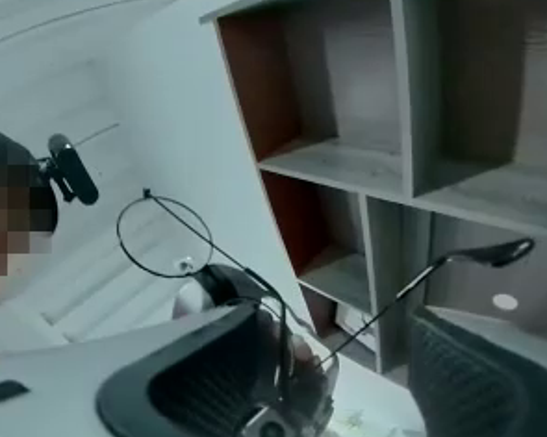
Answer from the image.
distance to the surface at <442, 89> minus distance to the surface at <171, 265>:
-2.08 m
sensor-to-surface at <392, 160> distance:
0.38 m
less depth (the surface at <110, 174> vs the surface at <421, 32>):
the surface at <421, 32>
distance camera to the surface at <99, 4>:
1.34 m
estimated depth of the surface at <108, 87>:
1.51 m
